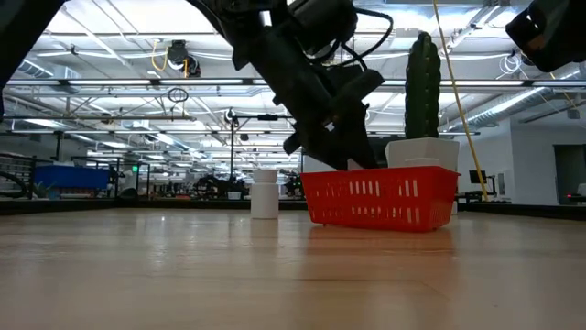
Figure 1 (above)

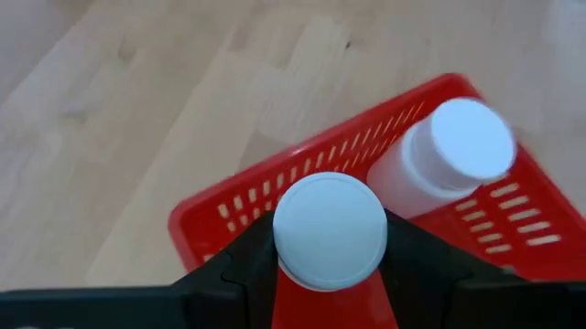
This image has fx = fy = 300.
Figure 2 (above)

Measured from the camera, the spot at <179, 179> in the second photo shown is 7 inches away.
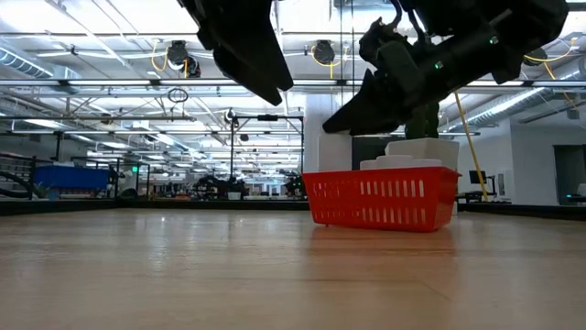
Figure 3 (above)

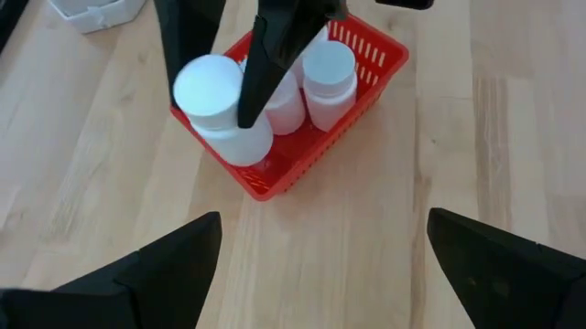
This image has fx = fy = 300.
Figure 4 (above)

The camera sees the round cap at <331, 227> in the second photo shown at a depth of 4 inches.
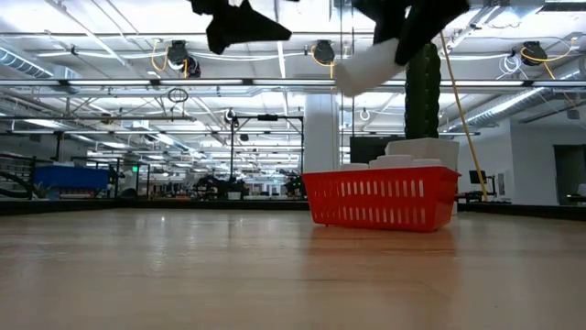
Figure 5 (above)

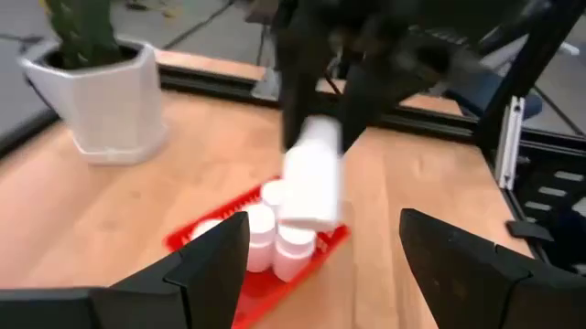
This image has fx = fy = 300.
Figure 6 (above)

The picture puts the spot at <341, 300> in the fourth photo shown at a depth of 9 inches.
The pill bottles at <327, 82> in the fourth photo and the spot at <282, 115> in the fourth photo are 2 inches apart.
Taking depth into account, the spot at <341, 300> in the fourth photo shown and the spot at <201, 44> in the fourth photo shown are 8 inches apart.
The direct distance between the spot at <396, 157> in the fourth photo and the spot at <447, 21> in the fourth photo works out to 6 inches.
